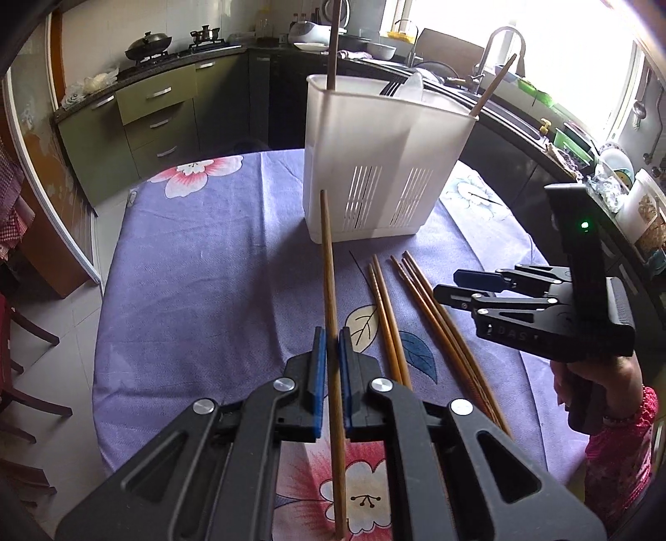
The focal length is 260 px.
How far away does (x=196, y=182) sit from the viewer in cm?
30.9

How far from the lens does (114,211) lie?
1.185m

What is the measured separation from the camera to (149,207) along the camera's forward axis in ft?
0.893

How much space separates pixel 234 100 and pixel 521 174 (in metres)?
1.677

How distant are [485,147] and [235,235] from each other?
0.763 metres

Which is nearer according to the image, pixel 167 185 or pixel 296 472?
pixel 296 472

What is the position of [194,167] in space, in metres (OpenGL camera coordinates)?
(-0.210, 0.162, -0.330)

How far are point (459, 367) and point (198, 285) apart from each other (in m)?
0.251

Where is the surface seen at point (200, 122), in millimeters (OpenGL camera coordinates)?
(-850, 975, -1300)

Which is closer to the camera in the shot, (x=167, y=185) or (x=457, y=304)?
(x=457, y=304)

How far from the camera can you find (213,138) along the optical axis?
1474 mm

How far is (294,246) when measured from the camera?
10.13 inches

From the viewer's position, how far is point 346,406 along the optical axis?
77mm

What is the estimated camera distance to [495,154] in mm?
602

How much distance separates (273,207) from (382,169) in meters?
0.143

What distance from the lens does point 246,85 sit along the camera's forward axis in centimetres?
130.1

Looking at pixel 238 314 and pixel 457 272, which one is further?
pixel 457 272

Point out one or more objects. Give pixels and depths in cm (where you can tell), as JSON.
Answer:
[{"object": "single wooden chopstick", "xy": [330, 271]}, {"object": "sink", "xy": [479, 70]}, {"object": "round table", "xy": [187, 271], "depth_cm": 22.6}, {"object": "white slotted utensil holder", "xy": [374, 167], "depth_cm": 19.3}]
